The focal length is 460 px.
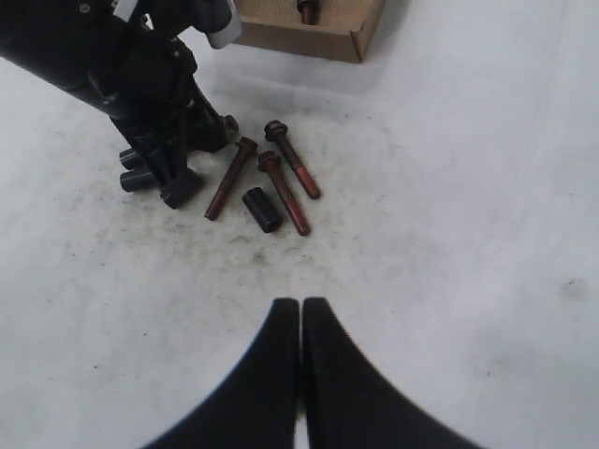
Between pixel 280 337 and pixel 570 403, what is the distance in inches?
10.04

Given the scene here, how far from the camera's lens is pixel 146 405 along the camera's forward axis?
0.34 meters

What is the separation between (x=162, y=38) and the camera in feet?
0.93

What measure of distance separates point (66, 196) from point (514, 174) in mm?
382

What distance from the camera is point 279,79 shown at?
402 mm

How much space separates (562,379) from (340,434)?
0.885ft

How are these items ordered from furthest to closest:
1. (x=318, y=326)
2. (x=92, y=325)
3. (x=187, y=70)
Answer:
(x=92, y=325) → (x=187, y=70) → (x=318, y=326)

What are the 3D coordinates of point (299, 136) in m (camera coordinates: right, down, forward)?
(-0.001, -0.056, 0.378)

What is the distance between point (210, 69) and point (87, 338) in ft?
0.84

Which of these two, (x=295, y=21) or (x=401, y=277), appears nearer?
(x=401, y=277)

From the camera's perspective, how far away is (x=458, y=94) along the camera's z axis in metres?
0.35

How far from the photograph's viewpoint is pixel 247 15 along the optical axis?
17.02 inches

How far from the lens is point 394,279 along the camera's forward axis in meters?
0.32

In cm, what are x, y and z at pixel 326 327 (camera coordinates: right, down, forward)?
(0.5, 2.6, 9.8)

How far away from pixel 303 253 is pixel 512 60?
0.21m

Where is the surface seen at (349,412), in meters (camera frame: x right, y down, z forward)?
(0.007, 0.031, 0.069)

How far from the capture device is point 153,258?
382 millimetres

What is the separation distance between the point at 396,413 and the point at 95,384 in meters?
0.36

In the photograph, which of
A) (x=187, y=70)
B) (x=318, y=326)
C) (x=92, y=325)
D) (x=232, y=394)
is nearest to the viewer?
(x=232, y=394)

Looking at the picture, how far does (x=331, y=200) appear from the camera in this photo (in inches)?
13.87

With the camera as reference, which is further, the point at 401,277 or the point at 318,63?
the point at 318,63

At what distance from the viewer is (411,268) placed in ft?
1.05

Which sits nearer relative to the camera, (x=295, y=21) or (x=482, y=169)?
(x=482, y=169)
